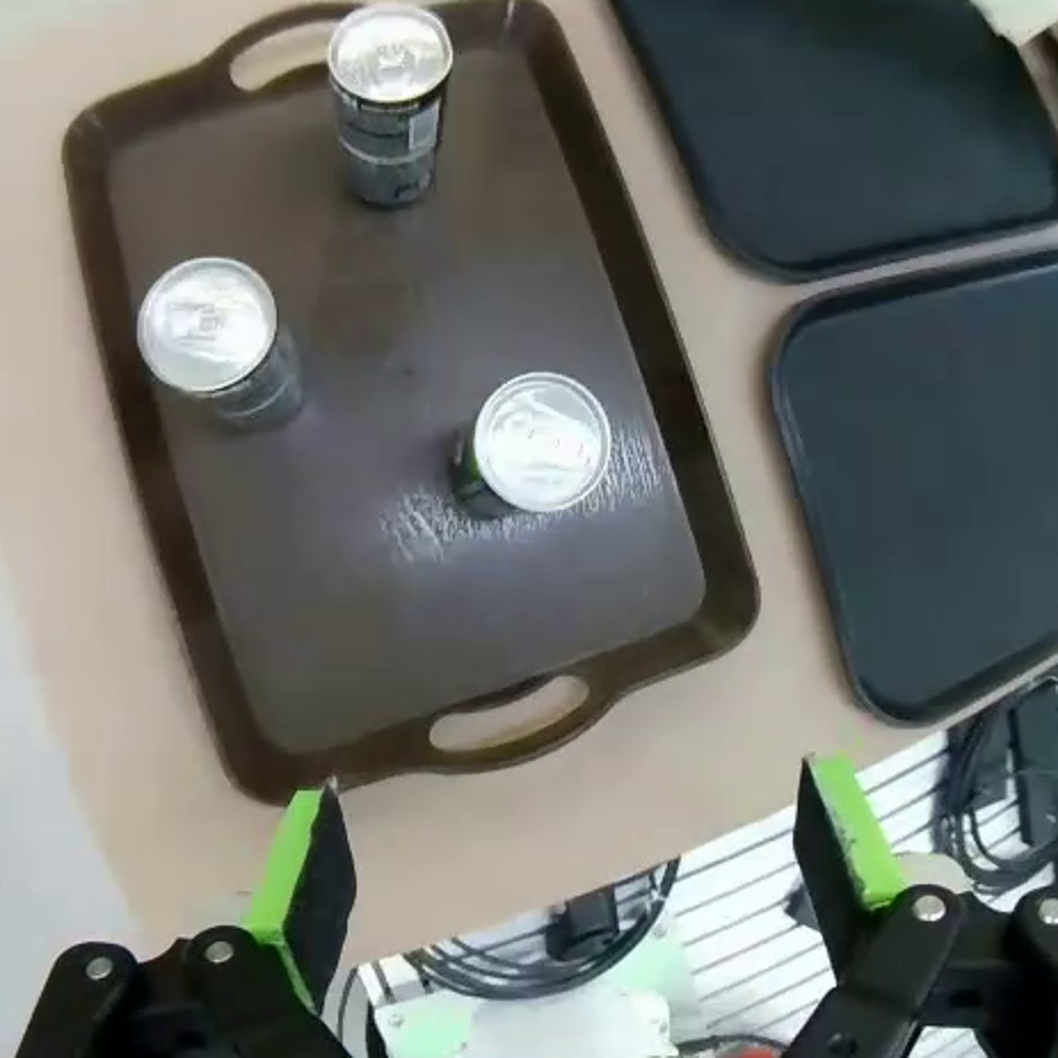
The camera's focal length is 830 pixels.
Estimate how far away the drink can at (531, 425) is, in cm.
30.9
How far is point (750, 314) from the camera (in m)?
0.448
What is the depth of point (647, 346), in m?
0.426
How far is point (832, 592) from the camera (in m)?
0.447
